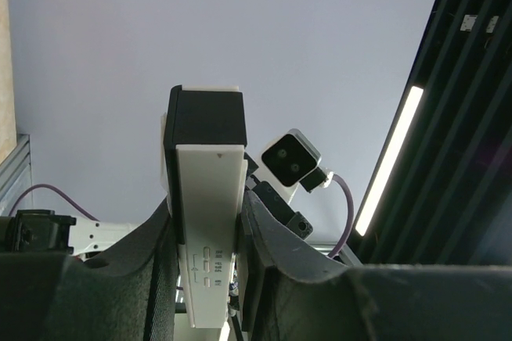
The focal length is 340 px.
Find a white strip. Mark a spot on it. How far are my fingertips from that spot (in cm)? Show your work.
Where the fingertips would meet: pixel (213, 197), depth ≈ 14.9 cm
White strip: pixel (413, 98), depth ≈ 231.7 cm
Ahead = object depth - fingertip depth = 231.7 - 14.9 = 216.8 cm
Right of the fingertips ≈ 138.6 cm
Down from the fingertips ≈ -40.1 cm
Distance = sqrt(ahead^2 + right^2 + down^2) = sqrt(216.8^2 + 138.6^2 + (-40.1)^2) = 260.4 cm
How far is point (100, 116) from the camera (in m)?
0.796
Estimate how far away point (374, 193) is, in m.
2.584
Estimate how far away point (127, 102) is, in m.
0.793
